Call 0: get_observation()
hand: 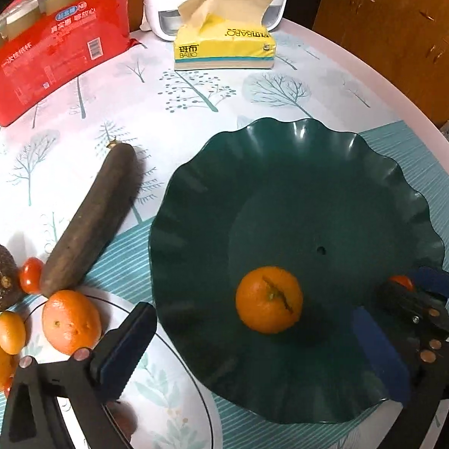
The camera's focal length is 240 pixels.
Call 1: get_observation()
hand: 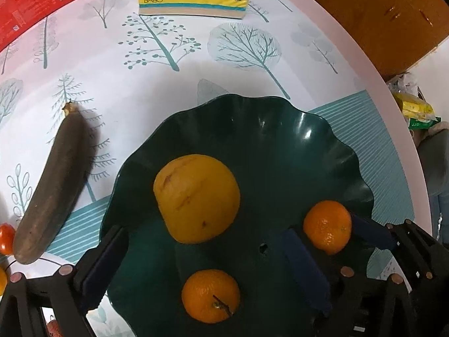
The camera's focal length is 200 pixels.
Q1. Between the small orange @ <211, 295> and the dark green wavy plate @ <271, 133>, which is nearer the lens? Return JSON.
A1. {"estimate": "small orange"}

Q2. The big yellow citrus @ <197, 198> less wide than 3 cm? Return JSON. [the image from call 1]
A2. {"estimate": false}

